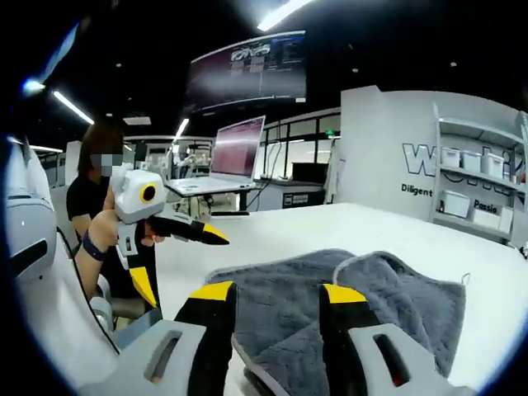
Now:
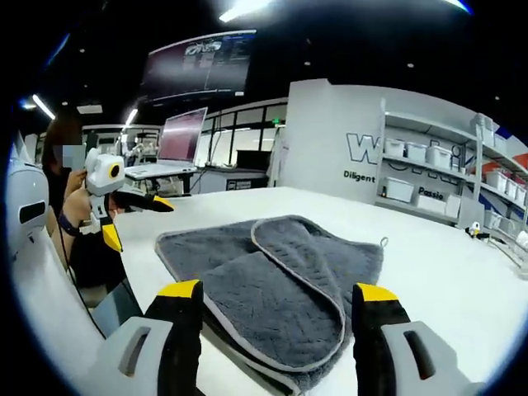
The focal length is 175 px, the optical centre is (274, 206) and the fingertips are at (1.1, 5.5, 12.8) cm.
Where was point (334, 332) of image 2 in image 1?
out of view
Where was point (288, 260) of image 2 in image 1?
[380, 317]
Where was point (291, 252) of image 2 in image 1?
[382, 305]
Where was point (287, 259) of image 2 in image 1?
[380, 316]
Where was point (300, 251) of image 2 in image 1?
[391, 302]
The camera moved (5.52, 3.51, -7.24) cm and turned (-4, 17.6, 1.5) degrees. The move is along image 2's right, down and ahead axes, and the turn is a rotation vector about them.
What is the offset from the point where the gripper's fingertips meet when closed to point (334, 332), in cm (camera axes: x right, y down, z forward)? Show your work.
In image 1: out of view, so can't triangulate
Estimated depth ≈ 13.6 cm
Right of the camera ≈ 6.1 cm
Down from the camera ≈ 12.8 cm
Offset = (right, down, depth) - fingertips = (6.1, 12.8, 13.6) - (1.1, 5.5, 12.8) = (5.0, 7.3, 0.8) cm
Would closing now pinch that exact spot? no
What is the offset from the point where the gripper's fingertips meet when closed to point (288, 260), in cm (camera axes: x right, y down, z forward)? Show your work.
In image 1: (380, 317)
Lens distortion: too large to triangulate
Estimated depth ≈ 26.0 cm
Right of the camera ≈ 2.1 cm
Down from the camera ≈ 8.3 cm
Offset = (right, down, depth) - fingertips = (2.1, 8.3, 26.0) - (1.1, 5.5, 12.8) = (1.0, 2.8, 13.2) cm
Would closing now pinch that exact spot? no
